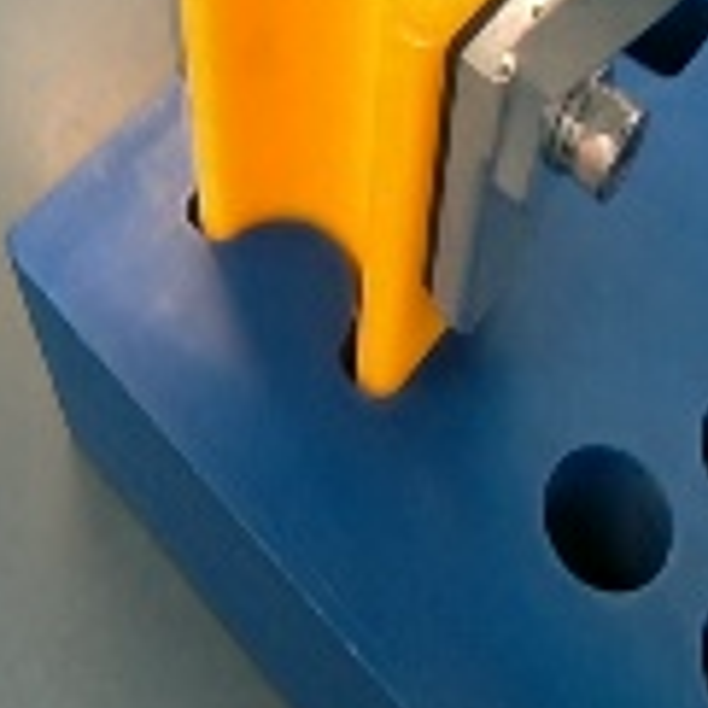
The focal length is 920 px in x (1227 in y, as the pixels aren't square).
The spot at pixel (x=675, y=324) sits 6.3 in from the camera.
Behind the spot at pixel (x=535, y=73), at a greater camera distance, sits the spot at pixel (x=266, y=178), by 2.1 in.
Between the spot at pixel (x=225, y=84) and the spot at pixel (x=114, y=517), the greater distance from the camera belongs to the spot at pixel (x=114, y=517).
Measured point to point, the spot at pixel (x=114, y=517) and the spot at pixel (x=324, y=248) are 2.7 in apart.
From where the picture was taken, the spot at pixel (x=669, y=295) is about 6.4 in away.
